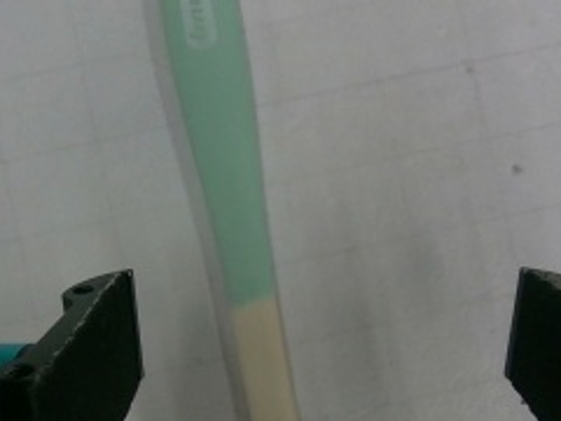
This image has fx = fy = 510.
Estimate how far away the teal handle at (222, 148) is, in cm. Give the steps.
Real size: about 1.7 cm
Opposite edges: (192, 154), (258, 143)
Size in pixels = sqrt((258 - 192)^2 + (154 - 143)^2) = 67 px
Depth = focal length * real size / size in pixels = 510 * 1.7 / 67 = 12.9 cm
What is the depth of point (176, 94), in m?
0.12
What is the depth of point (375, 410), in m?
0.12
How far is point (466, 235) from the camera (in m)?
0.12
